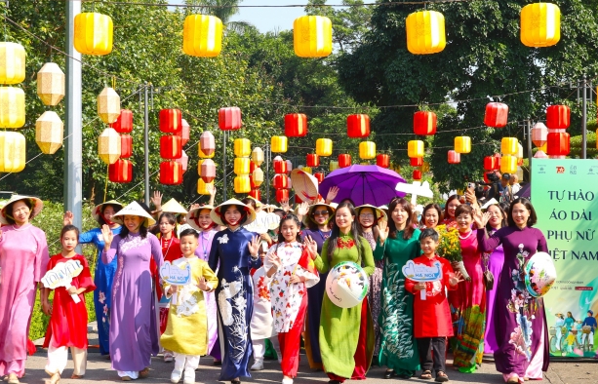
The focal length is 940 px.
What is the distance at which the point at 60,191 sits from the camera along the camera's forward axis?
3144 cm

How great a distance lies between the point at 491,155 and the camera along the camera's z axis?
30695mm

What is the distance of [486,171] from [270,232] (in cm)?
1990

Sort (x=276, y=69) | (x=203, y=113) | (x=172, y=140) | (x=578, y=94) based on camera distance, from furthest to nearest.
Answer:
(x=276, y=69) > (x=203, y=113) > (x=578, y=94) > (x=172, y=140)

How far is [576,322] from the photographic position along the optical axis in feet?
31.4

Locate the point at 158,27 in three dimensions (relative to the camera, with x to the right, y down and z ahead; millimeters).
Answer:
(-4877, -5707, 32578)

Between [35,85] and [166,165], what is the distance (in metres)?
3.52

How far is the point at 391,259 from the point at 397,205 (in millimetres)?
513

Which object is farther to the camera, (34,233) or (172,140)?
(172,140)

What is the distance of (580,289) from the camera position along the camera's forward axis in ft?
31.4

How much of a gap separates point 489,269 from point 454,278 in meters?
1.17

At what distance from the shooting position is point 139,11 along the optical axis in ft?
80.1

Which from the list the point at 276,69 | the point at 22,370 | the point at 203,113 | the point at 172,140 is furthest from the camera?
the point at 276,69

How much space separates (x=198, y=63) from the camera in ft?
118

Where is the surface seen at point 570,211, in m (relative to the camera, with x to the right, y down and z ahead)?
(2.79, 0.20, 9.66)

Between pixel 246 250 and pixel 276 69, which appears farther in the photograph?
pixel 276 69

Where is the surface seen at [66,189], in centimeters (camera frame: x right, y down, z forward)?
(-297, -3, 1201)

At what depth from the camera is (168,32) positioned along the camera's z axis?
33361 millimetres

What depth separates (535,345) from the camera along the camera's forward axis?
337 inches

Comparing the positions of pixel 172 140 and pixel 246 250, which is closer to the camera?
pixel 246 250

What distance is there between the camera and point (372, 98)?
1314 inches

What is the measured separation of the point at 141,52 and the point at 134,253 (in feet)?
55.5

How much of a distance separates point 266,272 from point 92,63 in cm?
1512
